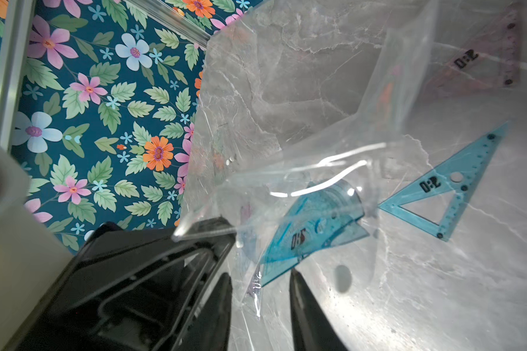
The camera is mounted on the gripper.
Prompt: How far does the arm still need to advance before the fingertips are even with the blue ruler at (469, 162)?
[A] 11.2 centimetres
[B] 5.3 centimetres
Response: [A]

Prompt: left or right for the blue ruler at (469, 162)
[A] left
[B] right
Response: [B]

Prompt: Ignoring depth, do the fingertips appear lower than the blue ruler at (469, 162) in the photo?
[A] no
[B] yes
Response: [B]

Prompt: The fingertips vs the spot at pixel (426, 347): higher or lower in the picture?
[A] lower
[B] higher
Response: [B]

